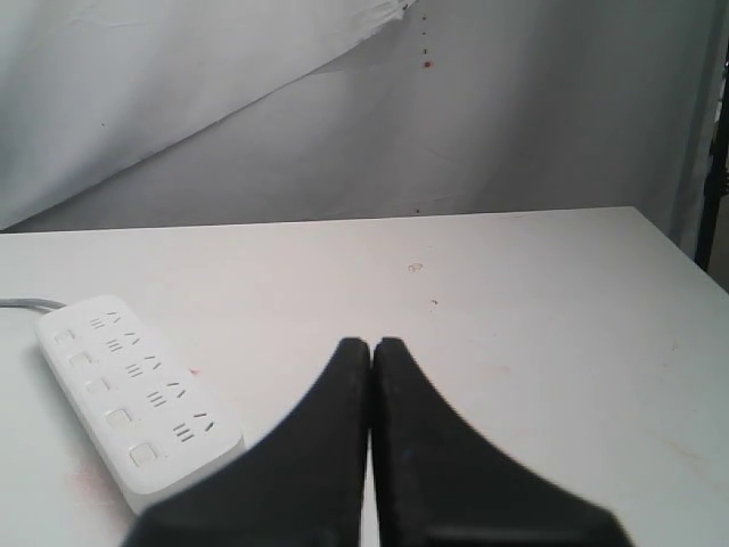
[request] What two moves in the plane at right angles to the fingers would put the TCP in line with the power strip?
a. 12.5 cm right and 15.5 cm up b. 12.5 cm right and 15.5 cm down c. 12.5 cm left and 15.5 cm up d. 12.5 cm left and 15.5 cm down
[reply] d. 12.5 cm left and 15.5 cm down
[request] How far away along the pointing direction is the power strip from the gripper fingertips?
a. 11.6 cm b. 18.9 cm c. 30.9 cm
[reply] b. 18.9 cm
